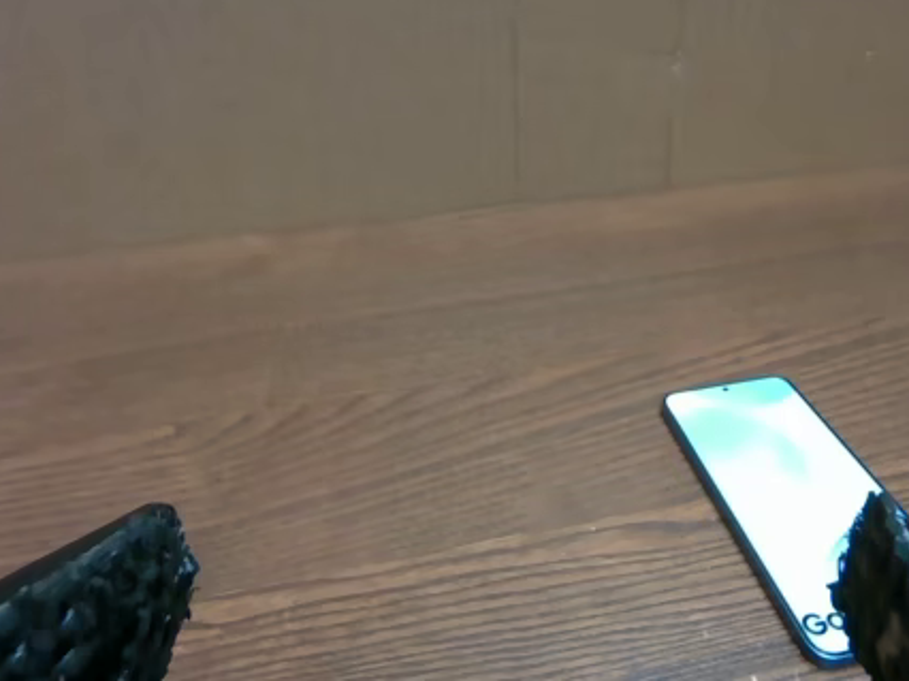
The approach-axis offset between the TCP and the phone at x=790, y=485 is 176 millimeters.
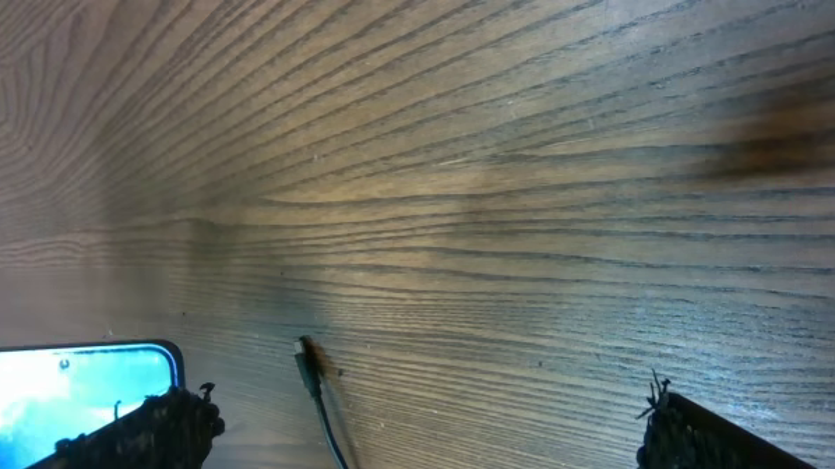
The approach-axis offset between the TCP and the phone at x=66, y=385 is 59 millimeters.
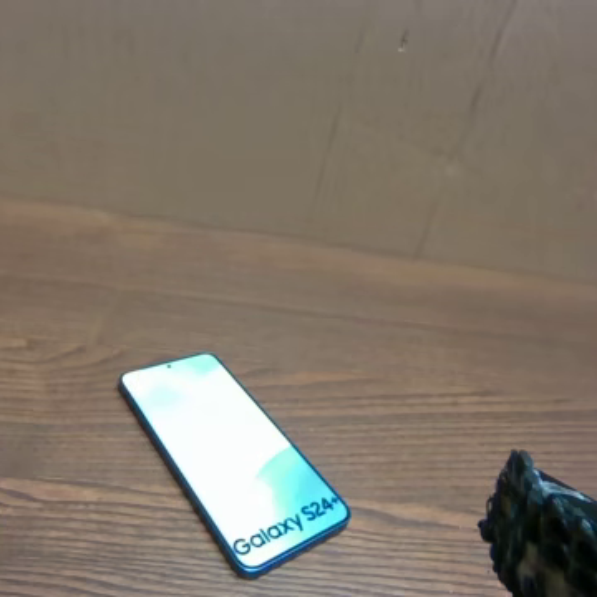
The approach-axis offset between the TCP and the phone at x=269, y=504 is 141 millimeters.
